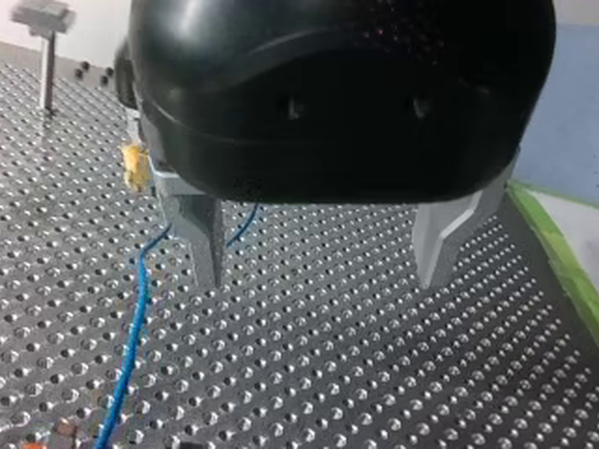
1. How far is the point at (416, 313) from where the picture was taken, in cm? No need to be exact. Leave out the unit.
48
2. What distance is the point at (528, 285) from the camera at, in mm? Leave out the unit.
582
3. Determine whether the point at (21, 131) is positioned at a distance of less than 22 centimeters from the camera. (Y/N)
N
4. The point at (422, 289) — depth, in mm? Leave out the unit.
516
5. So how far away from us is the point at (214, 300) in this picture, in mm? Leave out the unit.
419
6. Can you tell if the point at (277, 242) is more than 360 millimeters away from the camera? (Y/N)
Y
